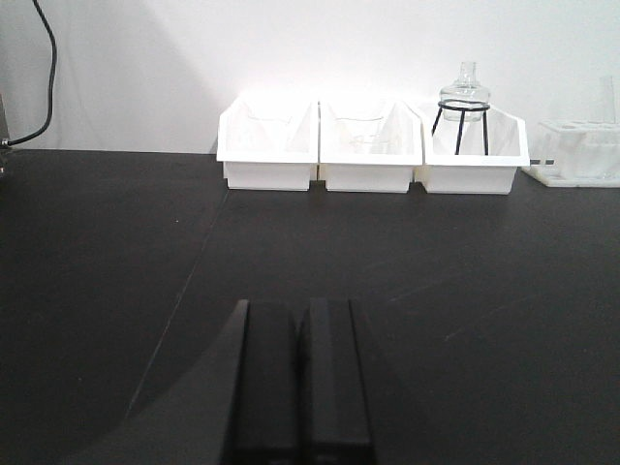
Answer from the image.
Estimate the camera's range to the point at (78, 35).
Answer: ~83.7 centimetres
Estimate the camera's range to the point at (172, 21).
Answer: ~82.8 centimetres
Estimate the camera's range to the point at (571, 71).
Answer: ~86.7 centimetres
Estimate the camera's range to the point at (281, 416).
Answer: ~7.9 centimetres
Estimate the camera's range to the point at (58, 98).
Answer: ~88.0 centimetres
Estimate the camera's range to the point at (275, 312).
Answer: ~10.9 centimetres
